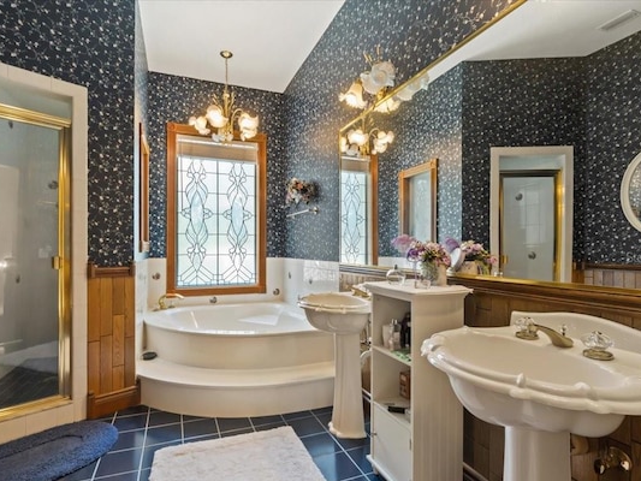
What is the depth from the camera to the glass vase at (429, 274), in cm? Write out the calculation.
Edge pixels: (414, 276), (444, 276)
Real size across the view ≈ 14.6 cm
Size in pixels = 444 − 414 = 30 px
Focal length ≈ 350 px
Distance from the camera = focal length × real size ÷ size in pixels = 350 × 14.6 ÷ 30 = 170.3 cm
